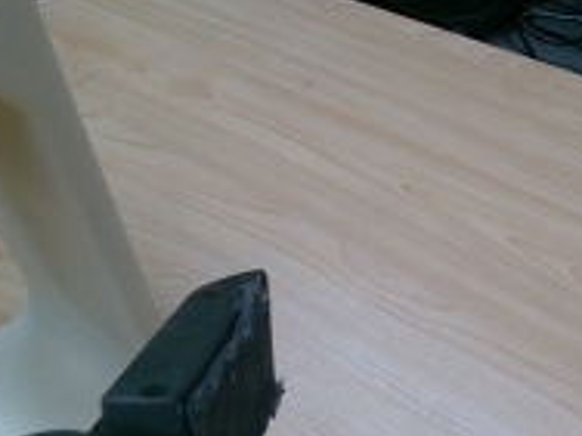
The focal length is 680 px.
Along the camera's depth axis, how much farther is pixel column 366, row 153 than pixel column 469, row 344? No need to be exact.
Around 12 cm

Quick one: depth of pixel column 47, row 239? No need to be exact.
Around 26 cm

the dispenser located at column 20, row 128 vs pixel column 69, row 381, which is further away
Pixel column 69, row 381

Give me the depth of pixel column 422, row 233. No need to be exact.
Around 37 cm

